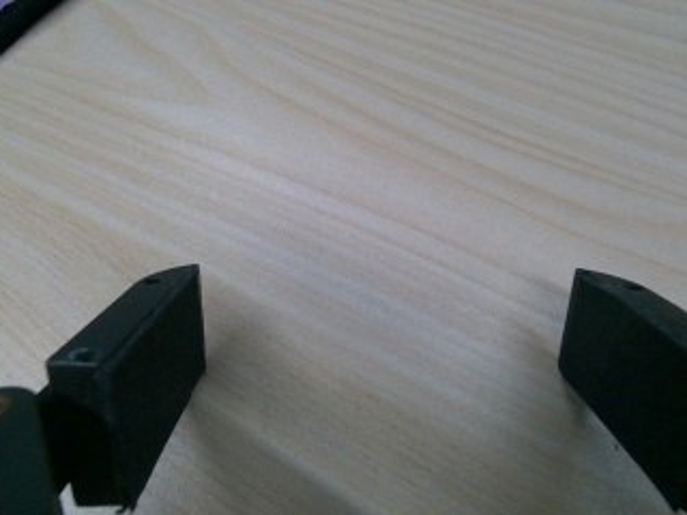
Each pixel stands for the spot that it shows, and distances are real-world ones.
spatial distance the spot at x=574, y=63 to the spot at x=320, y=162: 9 cm
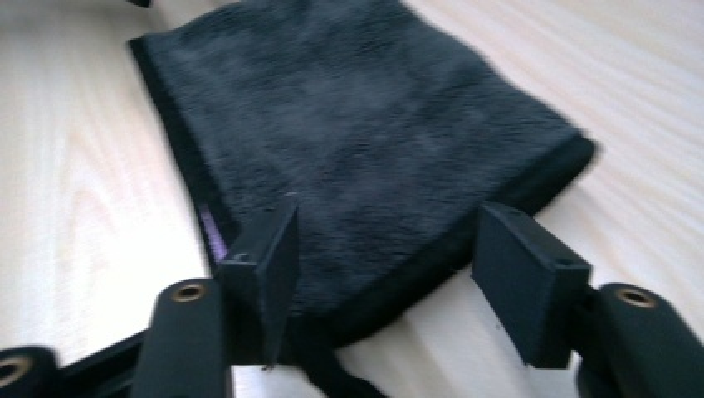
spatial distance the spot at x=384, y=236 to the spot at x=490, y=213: 5 cm
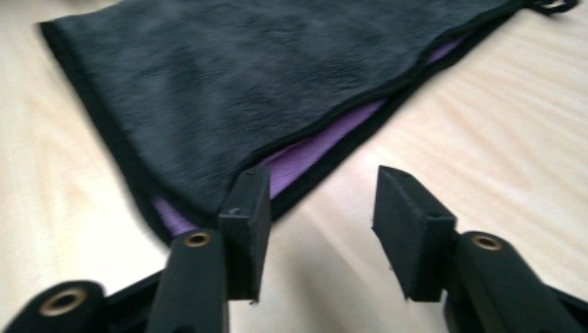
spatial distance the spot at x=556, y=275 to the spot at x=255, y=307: 12 cm
